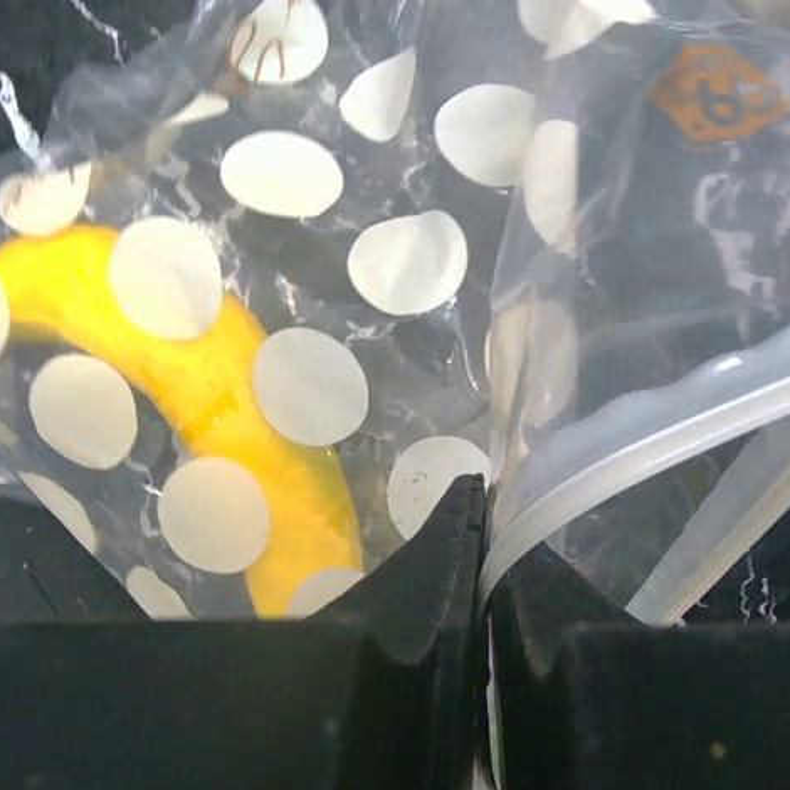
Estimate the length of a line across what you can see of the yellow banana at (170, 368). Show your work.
Real size: about 14.0 cm
Opposite edges: (53, 236), (346, 567)
Apparent size = sqrt((346 - 53)^2 + (567 - 236)^2) = 442 px
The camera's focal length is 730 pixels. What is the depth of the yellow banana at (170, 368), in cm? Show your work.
Depth = focal length * real size / apparent size = 730 * 14.0 / 442 = 23.1 cm
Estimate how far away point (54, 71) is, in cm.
22.1
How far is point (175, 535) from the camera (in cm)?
23.5
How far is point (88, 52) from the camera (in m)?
0.22
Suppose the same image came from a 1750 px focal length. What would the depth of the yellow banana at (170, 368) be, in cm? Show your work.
Depth = focal length * real size / apparent size = 1750 * 14.0 / 442 = 55.4 cm
